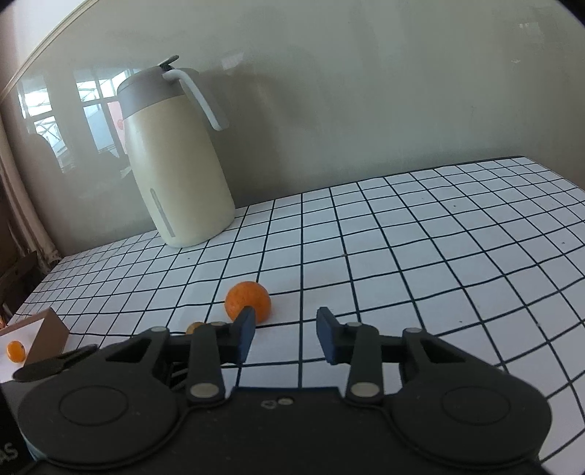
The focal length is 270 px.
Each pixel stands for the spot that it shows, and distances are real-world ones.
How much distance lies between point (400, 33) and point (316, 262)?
1.345 ft

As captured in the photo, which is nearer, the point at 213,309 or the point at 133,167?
the point at 213,309

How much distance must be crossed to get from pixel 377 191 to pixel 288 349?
0.942 feet

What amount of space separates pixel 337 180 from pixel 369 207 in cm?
13.6

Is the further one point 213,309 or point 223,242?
point 223,242

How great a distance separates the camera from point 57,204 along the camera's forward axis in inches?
20.69

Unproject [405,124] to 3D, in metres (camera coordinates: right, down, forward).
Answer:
(0.205, -0.215, 0.406)

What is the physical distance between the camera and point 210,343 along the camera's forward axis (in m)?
0.08

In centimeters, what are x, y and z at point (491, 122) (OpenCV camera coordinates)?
(39.8, -24.4, 37.6)

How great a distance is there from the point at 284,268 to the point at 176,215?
18.3 centimetres

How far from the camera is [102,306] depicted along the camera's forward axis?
1.044ft

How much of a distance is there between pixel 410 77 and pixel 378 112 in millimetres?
90

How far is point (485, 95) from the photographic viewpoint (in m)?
0.35

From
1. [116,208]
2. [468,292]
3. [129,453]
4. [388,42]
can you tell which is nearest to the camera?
[129,453]

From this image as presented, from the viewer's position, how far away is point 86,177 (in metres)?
0.49

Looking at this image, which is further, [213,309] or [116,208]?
[116,208]

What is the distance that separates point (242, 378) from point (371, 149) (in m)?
0.41

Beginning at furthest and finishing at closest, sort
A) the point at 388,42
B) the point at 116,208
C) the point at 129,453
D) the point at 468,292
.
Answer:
1. the point at 116,208
2. the point at 388,42
3. the point at 468,292
4. the point at 129,453

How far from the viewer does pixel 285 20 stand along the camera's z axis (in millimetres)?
329

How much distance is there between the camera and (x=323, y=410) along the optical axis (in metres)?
0.05

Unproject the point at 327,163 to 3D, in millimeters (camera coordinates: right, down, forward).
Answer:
(71, -147, 456)

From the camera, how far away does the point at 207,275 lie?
31.9cm

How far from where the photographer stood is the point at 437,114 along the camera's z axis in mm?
389
